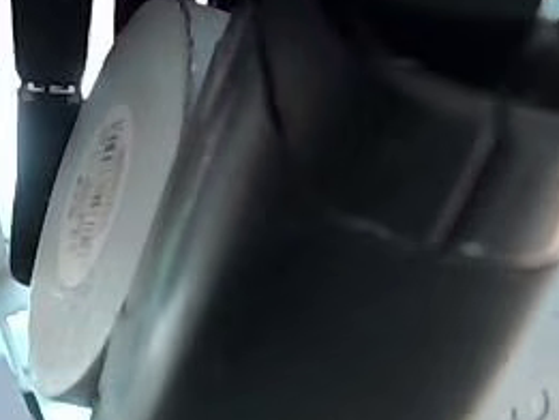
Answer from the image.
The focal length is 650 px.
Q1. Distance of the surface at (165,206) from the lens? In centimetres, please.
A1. Around 6.8cm

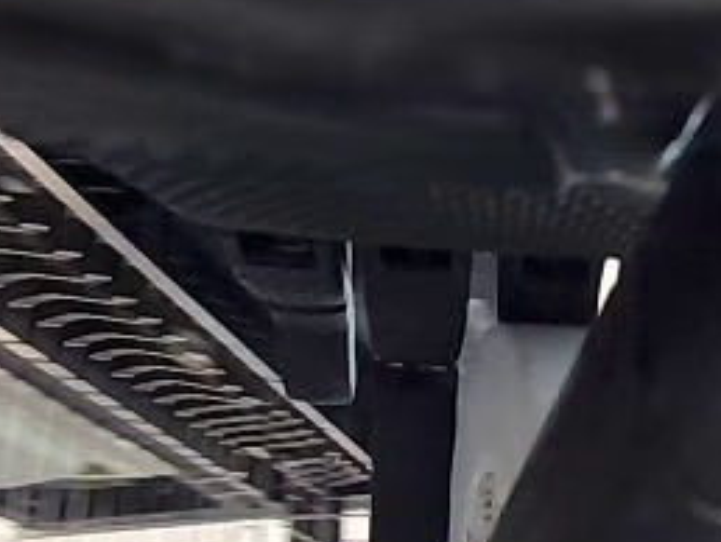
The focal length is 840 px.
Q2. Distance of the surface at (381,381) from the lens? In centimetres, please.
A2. Around 15.5cm

